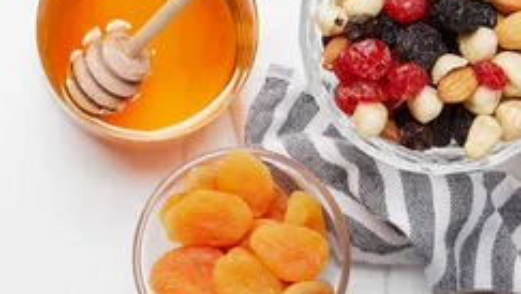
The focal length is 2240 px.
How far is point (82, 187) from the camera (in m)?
0.999
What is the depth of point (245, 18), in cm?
97.0
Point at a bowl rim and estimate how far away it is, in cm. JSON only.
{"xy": [462, 159], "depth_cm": 93.1}
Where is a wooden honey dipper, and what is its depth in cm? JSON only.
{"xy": [129, 50], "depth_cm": 93.2}
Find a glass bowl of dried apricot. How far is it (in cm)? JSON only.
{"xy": [243, 256], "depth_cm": 93.9}
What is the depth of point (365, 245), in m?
0.985
